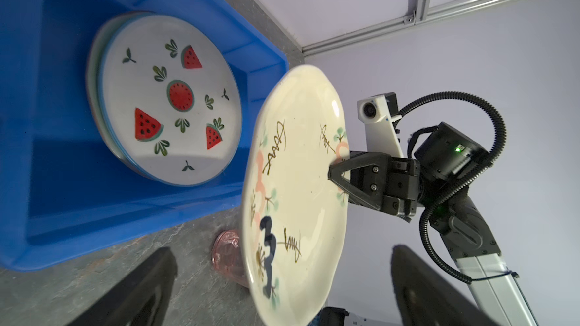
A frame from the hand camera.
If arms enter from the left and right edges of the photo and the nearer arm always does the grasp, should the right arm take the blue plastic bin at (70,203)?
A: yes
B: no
B: no

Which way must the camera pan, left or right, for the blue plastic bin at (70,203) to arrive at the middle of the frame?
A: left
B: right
A: left

